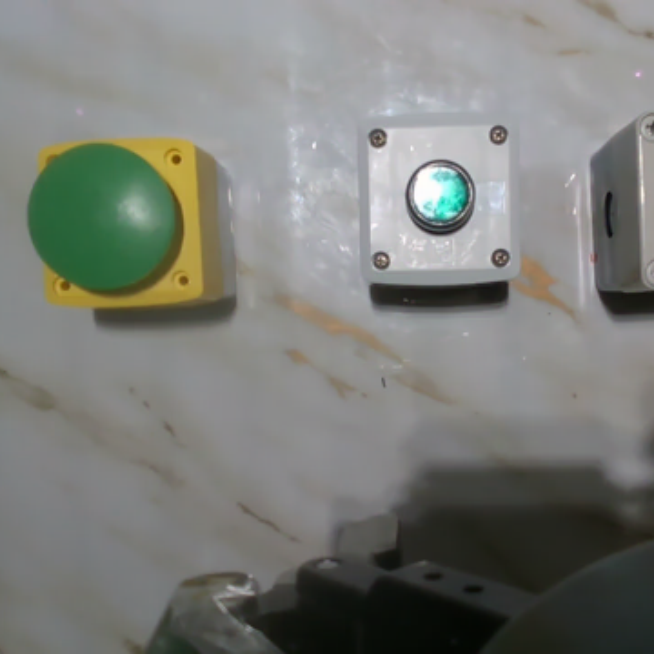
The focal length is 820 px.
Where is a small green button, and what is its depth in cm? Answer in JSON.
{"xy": [102, 209], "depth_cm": 34.2}
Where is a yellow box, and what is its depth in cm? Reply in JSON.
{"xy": [188, 280], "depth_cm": 36.5}
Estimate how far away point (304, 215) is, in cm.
42.8
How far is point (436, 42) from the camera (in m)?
0.425
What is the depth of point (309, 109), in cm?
42.6
